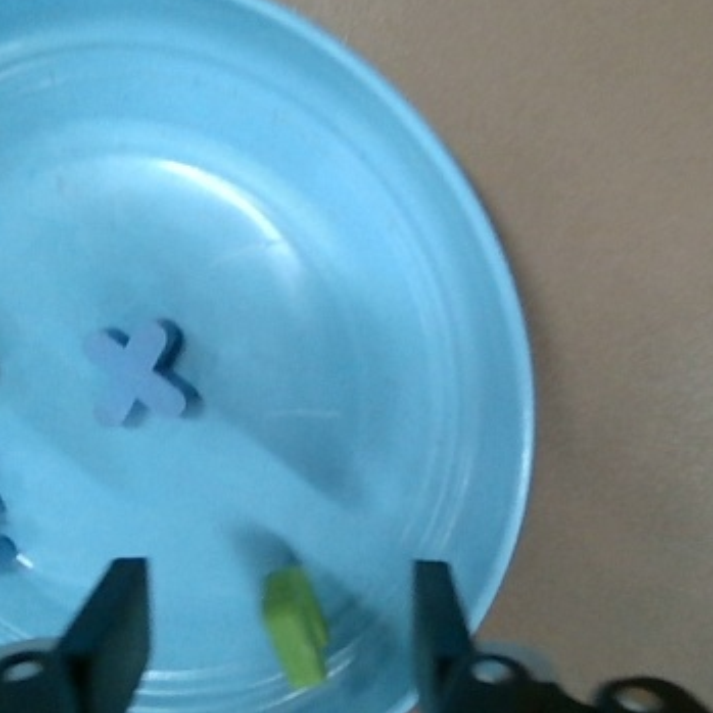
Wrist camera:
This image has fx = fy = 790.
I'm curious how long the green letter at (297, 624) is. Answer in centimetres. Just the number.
2.8
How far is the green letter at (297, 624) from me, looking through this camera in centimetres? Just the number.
18.7
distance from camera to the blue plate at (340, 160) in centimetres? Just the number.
17.8
